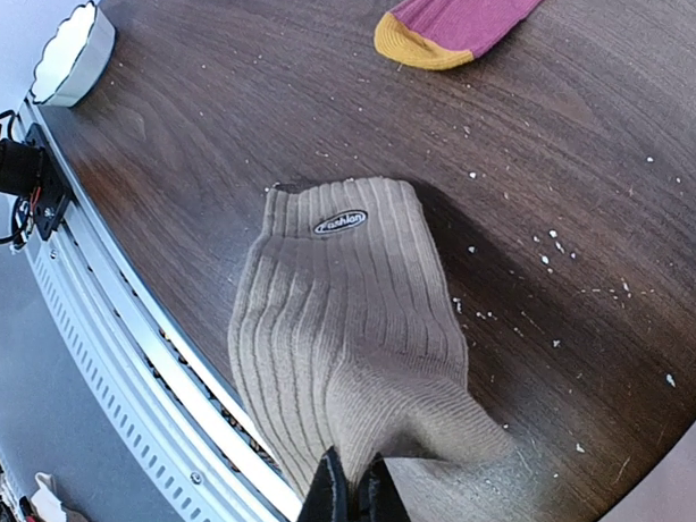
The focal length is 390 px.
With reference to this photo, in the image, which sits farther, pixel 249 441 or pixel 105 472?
pixel 105 472

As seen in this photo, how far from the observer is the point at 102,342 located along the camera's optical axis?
0.956ft

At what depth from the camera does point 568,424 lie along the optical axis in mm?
173

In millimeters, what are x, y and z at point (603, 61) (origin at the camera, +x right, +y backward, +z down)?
(158, -179, -123)

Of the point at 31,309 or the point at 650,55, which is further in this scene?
the point at 31,309

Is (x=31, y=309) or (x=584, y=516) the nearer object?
(x=584, y=516)

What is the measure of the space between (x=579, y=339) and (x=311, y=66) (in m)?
0.242

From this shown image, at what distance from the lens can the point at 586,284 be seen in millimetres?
178

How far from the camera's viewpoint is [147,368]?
10.71 inches

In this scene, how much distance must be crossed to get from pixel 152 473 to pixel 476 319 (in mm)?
281

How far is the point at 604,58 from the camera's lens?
17.9 cm

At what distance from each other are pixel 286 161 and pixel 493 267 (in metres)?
0.144

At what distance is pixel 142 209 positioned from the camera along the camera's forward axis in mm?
289

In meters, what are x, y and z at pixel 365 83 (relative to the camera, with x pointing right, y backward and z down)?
(0.011, -0.231, -0.114)

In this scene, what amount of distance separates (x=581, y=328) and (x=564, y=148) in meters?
0.100

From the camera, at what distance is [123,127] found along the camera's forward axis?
31.3 centimetres

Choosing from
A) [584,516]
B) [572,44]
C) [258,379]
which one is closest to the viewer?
[258,379]

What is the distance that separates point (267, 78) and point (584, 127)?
8.49 inches

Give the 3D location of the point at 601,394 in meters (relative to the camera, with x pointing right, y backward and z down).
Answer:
(0.137, -0.168, 0.072)

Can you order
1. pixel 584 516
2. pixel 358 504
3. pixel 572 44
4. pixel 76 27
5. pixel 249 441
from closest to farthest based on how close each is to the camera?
pixel 358 504
pixel 584 516
pixel 572 44
pixel 249 441
pixel 76 27

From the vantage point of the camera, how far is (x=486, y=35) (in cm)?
19.1

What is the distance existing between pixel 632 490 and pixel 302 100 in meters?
0.322

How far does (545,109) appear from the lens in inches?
7.53
